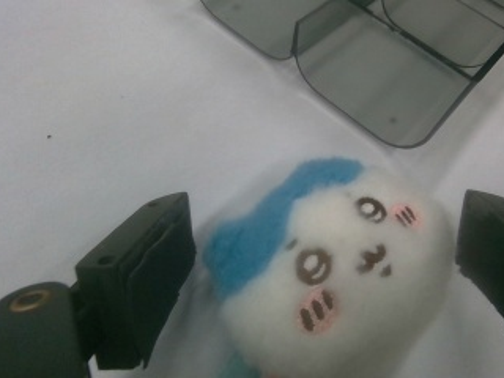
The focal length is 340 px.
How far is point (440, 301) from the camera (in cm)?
11.1
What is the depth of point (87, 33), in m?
0.142
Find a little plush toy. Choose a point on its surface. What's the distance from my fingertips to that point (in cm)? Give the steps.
Where the fingertips would meet: pixel (320, 211), depth ≈ 11.4 cm
Little plush toy: pixel (328, 260), depth ≈ 8.2 cm
Ahead = object depth - fingertip depth = 8.2 - 11.4 = -3.2 cm
Right of the fingertips ≈ -0.1 cm
Down from the fingertips ≈ 1.0 cm
Distance = √(ahead² + right² + down²) = √((-3.2)² + (-0.1)² + 1.0²) = 3.4 cm
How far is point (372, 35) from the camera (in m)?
0.160
